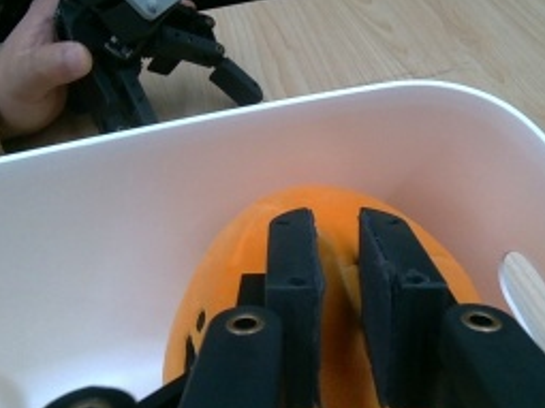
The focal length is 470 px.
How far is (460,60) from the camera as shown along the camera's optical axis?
38.5cm

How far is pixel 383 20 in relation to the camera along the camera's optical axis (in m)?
0.427

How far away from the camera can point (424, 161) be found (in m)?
0.164

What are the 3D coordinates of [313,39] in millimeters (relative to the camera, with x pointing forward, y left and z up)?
(416, -37, 147)

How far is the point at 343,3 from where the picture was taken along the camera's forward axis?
44.6 cm

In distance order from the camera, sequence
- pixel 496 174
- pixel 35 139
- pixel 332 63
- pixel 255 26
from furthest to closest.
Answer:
pixel 255 26, pixel 332 63, pixel 35 139, pixel 496 174

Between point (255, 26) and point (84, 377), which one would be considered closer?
point (84, 377)

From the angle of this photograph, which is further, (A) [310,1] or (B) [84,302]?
(A) [310,1]

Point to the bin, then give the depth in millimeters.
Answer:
(163,135), 140 millimeters

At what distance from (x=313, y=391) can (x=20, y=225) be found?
12.3 cm

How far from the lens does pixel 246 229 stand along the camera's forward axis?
126 millimetres

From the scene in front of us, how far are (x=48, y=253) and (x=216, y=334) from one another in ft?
0.417

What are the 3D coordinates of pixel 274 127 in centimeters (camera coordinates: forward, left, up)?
(14.7, -0.1, 2.4)

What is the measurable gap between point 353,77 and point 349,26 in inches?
2.76

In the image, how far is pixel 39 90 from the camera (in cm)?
28.1

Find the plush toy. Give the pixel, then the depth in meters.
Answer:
(216,268), 0.118 meters

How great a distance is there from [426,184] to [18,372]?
0.209 metres

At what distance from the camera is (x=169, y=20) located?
31.5 centimetres

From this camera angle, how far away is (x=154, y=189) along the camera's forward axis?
0.517 feet
